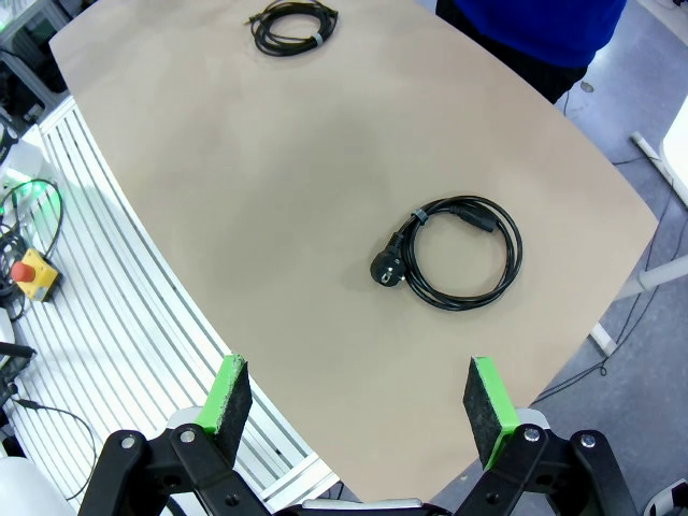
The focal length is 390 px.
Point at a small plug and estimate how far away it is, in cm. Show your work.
Location: (388, 268)
Endpoints: (372, 261), (401, 258)
Apparent span = √((401 - 372)² + (261 - 258)²) = 29 px
Actual span ≈ 3.3 cm
Distance from the camera = focal length × actual span / apparent span = 390 × 3.3 / 29 = 44.4 cm
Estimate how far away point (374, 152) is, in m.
0.511
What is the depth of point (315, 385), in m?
0.438
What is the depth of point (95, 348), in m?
0.601
